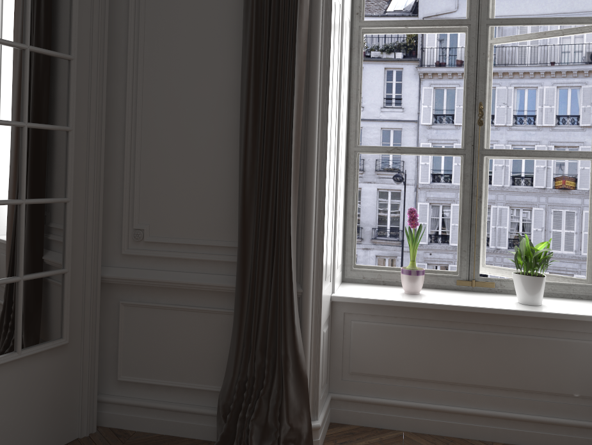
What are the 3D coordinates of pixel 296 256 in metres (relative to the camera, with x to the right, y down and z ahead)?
(0.00, 0.16, 2.76)

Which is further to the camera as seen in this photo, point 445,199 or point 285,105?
point 445,199

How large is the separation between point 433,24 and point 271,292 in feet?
5.83

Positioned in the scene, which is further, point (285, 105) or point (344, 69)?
point (344, 69)

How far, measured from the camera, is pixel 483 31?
3104 mm

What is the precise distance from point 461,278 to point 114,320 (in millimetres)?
1908

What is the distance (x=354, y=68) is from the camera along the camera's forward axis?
10.7 ft

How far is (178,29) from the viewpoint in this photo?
9.14ft

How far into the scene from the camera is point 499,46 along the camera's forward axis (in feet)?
18.9

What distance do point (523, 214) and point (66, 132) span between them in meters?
4.72

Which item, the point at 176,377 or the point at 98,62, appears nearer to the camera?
the point at 98,62

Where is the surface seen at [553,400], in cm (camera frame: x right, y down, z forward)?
(130, 89, 291)

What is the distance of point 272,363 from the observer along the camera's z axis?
2.71 metres

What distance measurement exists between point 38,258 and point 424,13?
481 centimetres

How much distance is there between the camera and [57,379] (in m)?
2.73

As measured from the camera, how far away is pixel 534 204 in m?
5.82

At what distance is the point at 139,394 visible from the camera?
9.80ft

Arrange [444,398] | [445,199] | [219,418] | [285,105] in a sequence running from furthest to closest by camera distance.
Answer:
[445,199]
[444,398]
[219,418]
[285,105]

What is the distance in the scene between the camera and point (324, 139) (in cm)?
267

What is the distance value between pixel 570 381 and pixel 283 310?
150cm

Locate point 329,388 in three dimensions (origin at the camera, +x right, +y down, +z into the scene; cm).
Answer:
(18, 89, 314)

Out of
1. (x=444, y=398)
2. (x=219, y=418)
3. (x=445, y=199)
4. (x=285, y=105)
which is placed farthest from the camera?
(x=445, y=199)

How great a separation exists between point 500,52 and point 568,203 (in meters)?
1.69
